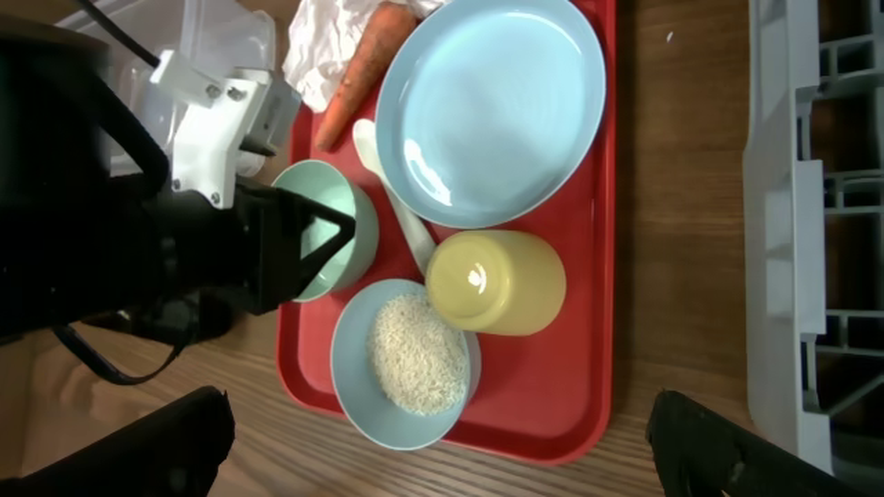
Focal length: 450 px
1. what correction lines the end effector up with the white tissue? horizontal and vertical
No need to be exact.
The offset is 105 millimeters left and 85 millimeters up.
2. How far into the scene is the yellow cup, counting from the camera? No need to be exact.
I'd say 244 millimeters.
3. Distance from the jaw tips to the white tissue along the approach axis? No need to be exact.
Around 386 millimeters forward.
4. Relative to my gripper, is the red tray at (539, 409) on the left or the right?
I'm going with right.
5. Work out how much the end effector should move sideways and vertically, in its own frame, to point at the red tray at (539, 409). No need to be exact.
In the gripper's own frame, pointing the fingers straight at the red tray at (539, 409) calls for a shift of 70 millimeters right and 160 millimeters down.
